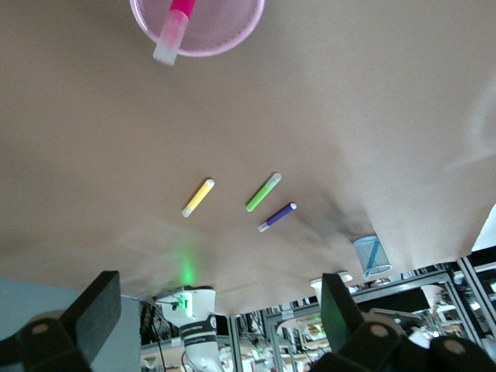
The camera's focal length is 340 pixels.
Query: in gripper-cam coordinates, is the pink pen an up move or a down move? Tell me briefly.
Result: Up.
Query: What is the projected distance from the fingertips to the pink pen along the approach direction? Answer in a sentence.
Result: I'd say 8.6 cm.
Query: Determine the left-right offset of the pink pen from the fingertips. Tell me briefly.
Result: Roughly 3.2 cm left for the pink pen.
